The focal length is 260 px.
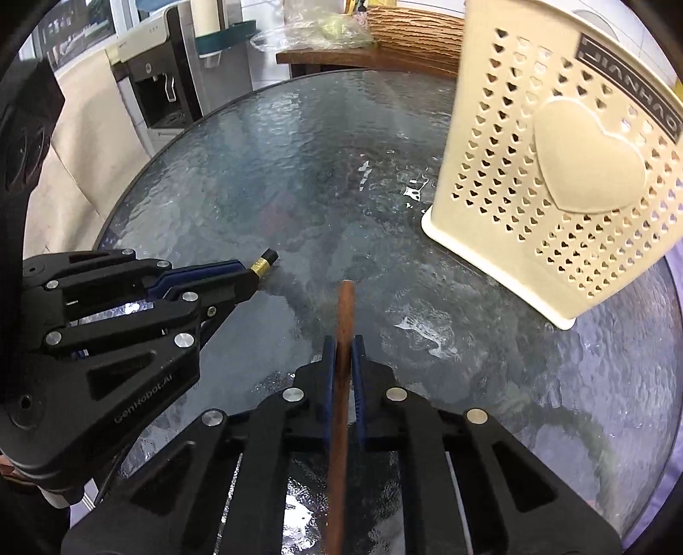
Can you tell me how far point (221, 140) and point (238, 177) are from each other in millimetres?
92

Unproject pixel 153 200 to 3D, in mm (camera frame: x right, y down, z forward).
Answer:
(-186, -74, 204)

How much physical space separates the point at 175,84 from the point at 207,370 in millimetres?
785

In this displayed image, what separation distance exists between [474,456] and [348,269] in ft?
0.40

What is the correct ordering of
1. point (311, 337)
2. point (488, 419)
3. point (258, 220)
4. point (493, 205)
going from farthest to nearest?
1. point (258, 220)
2. point (311, 337)
3. point (493, 205)
4. point (488, 419)

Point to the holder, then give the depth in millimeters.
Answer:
(555, 179), 72 millimeters

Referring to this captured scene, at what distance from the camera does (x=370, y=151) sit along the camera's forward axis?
0.734 ft

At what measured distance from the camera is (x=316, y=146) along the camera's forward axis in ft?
0.76

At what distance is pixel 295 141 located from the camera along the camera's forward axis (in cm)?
23.7

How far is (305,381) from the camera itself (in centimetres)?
8.7

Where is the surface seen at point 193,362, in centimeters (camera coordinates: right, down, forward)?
(-5.1, 3.0, 7.7)

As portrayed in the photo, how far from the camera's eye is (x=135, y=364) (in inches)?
2.45

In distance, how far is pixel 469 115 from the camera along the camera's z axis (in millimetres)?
83

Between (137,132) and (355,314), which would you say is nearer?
(355,314)

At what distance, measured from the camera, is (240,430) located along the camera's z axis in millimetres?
63

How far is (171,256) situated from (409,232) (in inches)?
6.82

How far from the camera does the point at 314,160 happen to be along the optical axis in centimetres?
21.8

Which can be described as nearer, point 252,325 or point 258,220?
point 252,325
